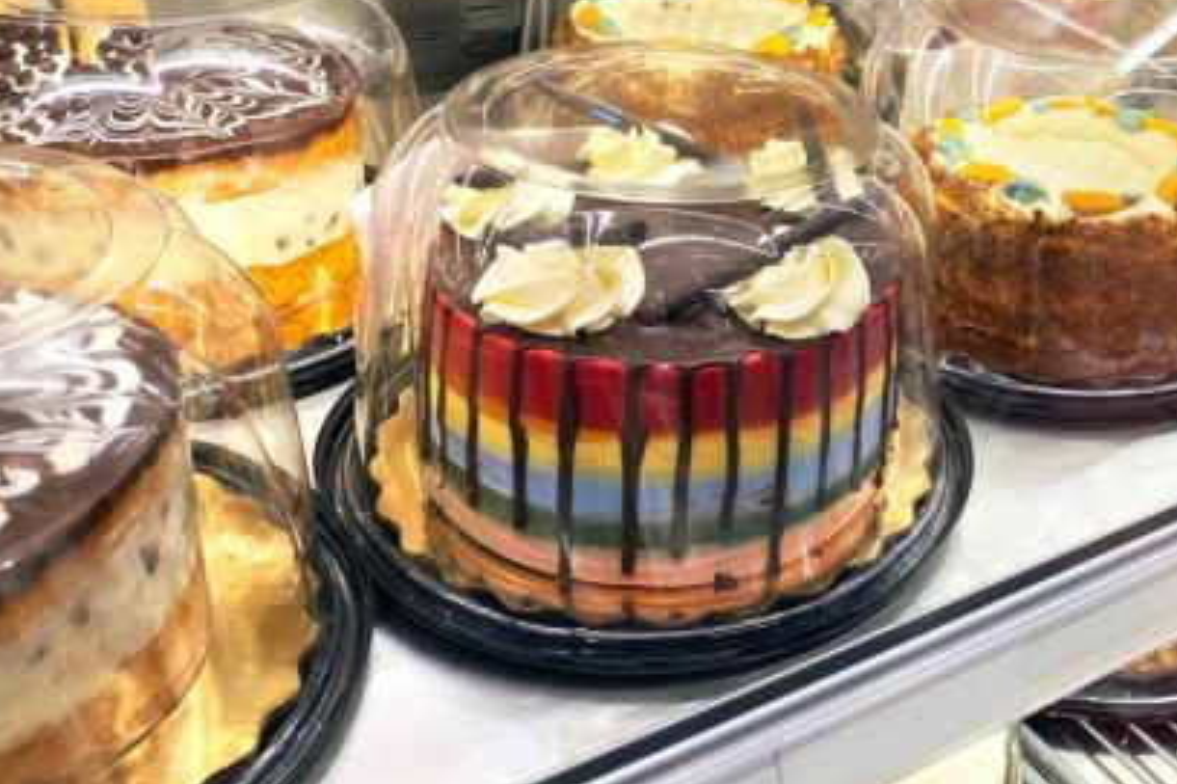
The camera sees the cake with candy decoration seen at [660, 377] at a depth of 961 millimeters.
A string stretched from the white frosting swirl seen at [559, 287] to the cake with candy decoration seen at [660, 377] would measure 60 millimeters.
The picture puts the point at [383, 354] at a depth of 1090 millimeters.
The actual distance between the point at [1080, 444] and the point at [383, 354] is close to 337 millimeters.
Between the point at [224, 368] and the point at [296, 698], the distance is 176 millimeters.
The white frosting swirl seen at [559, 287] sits 978 millimeters from the camera.
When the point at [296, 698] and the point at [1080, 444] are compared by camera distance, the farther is the point at [1080, 444].
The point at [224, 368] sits 1018 millimeters from the camera.
